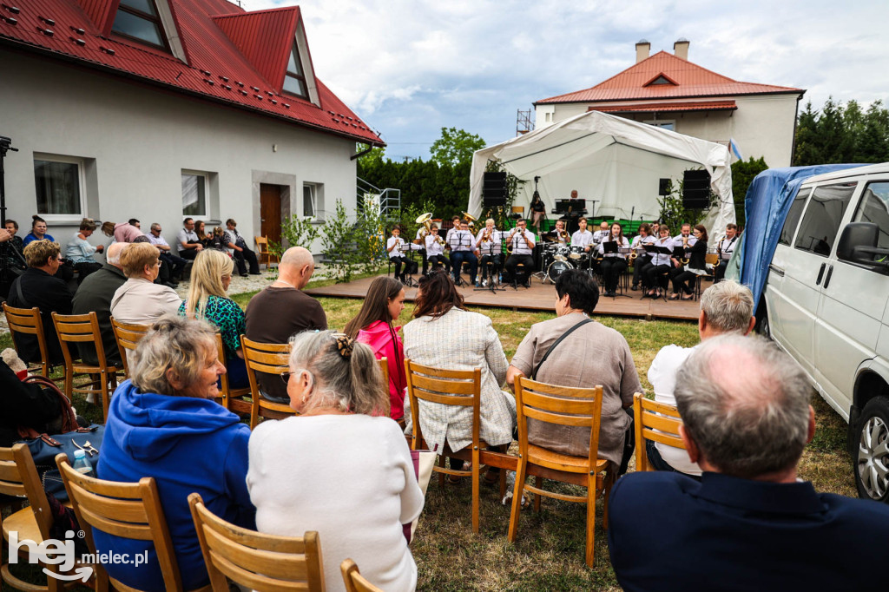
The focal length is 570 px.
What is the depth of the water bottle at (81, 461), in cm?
231.2
